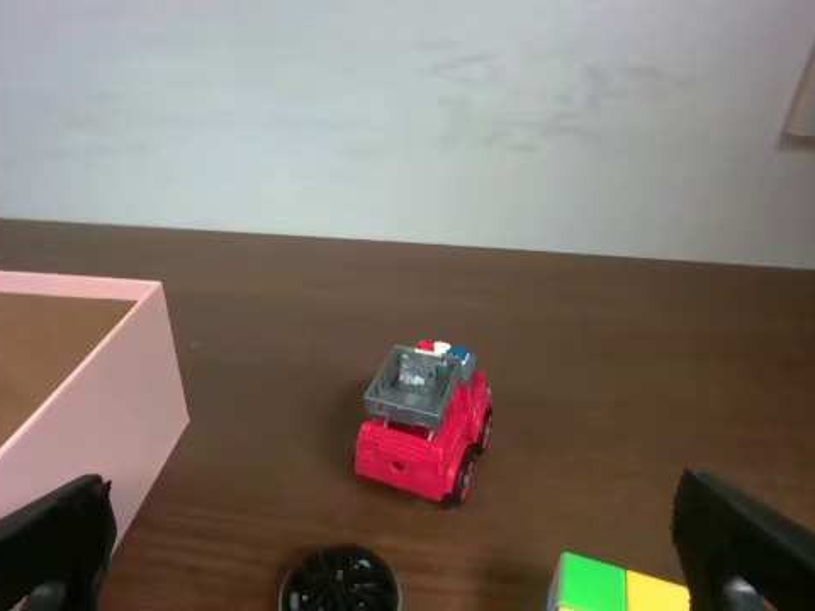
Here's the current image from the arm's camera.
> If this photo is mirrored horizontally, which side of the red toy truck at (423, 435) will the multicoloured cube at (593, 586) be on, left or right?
left
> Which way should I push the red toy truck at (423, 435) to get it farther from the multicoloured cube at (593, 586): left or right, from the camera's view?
left
